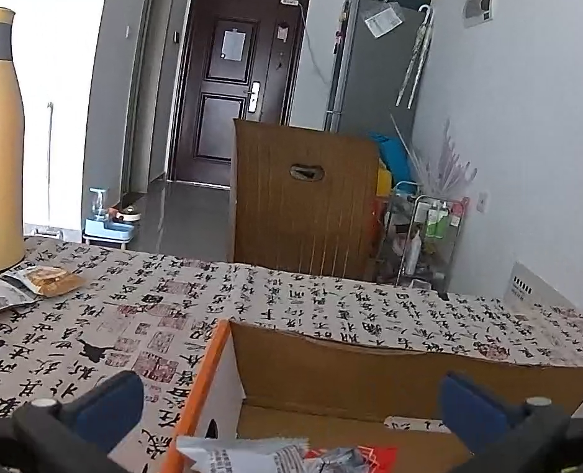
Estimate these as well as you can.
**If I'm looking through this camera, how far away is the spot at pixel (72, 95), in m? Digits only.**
2.35

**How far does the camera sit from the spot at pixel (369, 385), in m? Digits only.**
0.33

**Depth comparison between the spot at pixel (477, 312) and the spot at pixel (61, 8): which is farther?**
spot at pixel (61, 8)

